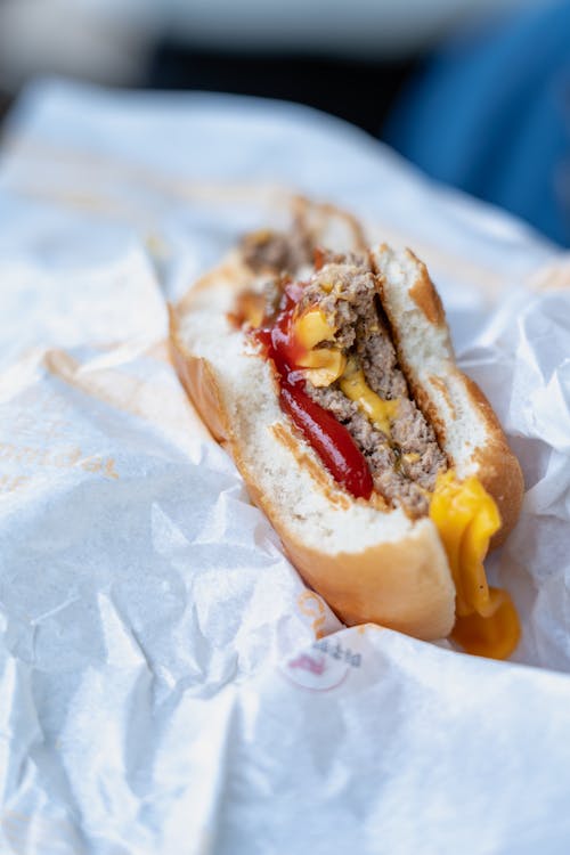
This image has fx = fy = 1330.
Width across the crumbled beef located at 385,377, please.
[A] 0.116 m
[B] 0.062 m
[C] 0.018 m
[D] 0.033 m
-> C
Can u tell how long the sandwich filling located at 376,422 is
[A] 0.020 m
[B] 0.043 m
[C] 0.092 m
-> C
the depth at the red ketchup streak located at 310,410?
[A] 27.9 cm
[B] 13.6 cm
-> A
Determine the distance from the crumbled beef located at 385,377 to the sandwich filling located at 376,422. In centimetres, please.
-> 1.2 cm
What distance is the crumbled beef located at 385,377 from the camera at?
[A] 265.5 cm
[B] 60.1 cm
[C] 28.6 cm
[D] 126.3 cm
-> C
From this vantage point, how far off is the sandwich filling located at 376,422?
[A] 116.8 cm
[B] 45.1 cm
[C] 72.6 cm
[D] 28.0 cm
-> D
